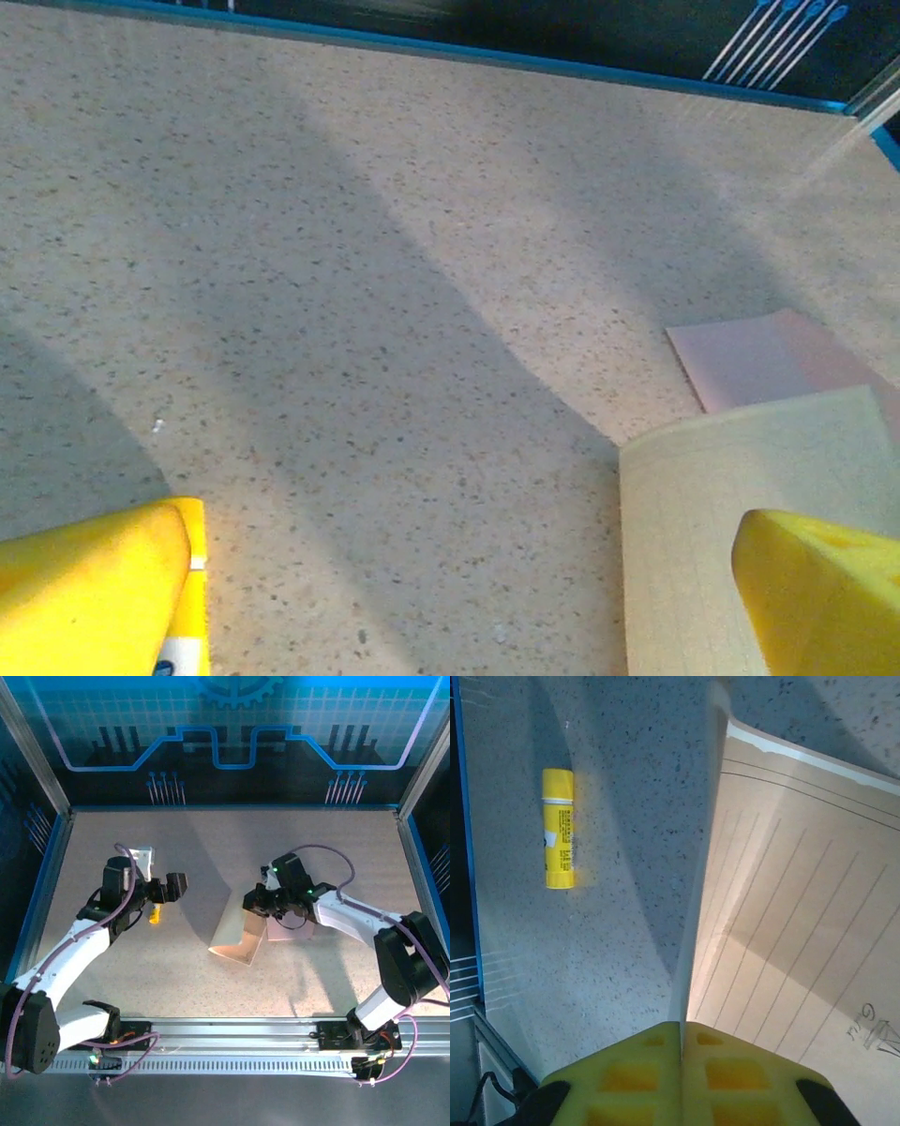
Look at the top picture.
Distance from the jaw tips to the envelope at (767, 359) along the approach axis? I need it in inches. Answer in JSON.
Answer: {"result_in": 11.4}
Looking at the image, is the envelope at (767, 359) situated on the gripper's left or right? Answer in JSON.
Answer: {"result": "right"}
